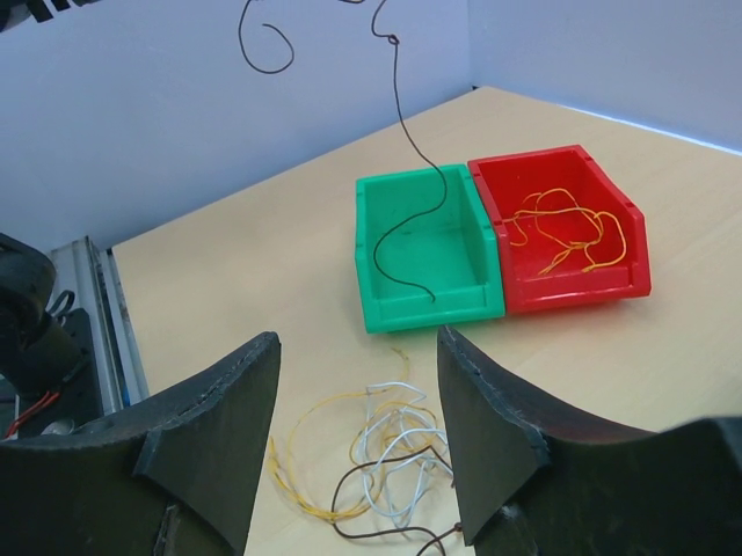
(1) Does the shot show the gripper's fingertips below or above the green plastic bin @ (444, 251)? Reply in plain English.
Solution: The gripper's fingertips appear below the green plastic bin @ (444, 251) in the shot.
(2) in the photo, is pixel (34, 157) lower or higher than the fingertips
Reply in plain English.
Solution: Pixel (34, 157) is higher in the photo.
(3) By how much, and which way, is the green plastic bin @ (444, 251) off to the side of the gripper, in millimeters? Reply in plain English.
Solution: The lateral shift required before the jaws line up with the green plastic bin @ (444, 251) is 84 mm right.
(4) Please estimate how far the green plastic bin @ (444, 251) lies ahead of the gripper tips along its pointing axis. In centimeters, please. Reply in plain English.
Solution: To be level with the green plastic bin @ (444, 251), the gripper must still advance 26.4 cm.
